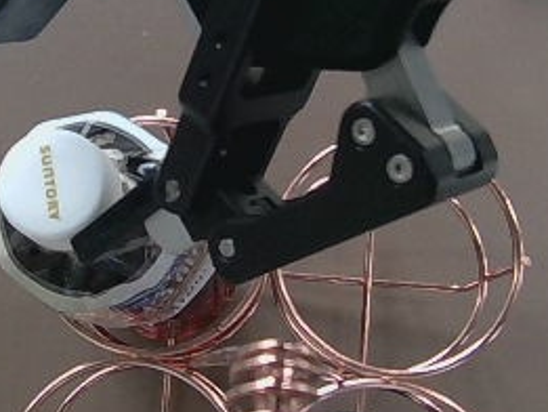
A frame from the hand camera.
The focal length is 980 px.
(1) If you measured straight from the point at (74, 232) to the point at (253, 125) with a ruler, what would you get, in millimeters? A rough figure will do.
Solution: 63 mm.
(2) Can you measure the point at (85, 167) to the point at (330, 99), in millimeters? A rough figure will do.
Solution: 248 mm.
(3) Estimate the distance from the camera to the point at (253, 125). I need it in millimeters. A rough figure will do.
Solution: 212 mm.
